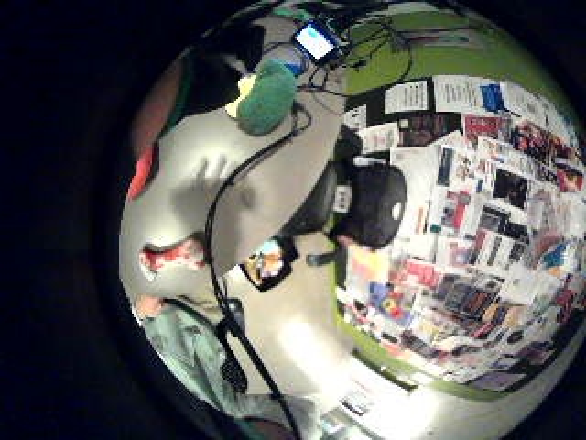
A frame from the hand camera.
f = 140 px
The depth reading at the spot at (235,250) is 28.1 cm.
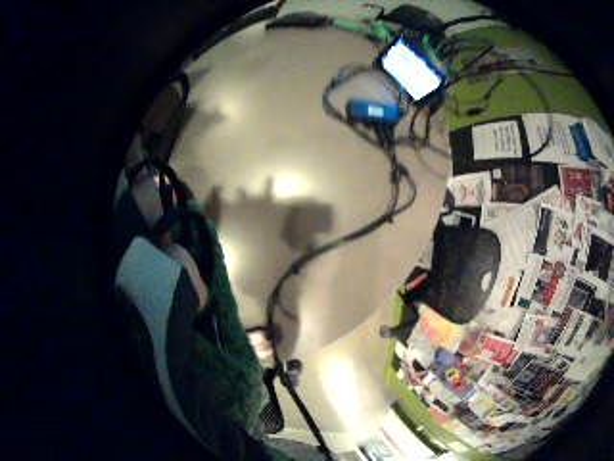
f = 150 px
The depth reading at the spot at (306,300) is 21.7 cm.
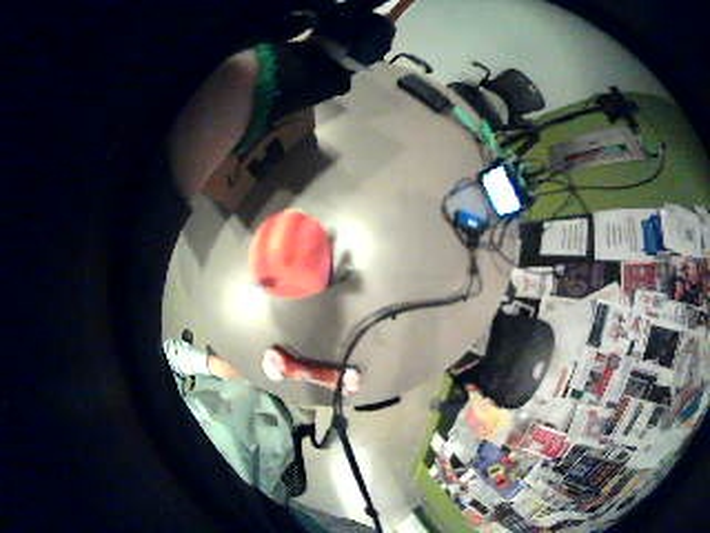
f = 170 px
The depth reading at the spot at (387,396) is 33.2 cm.
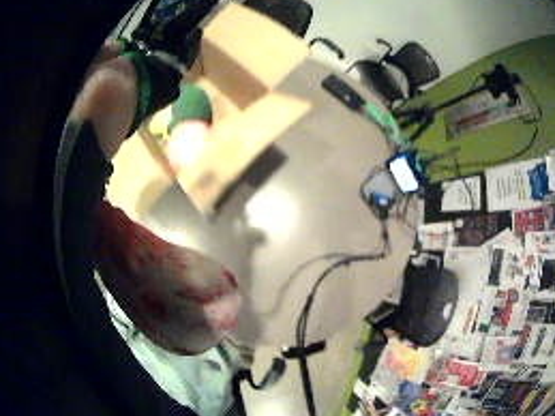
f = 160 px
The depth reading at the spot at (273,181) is 38.9 cm.
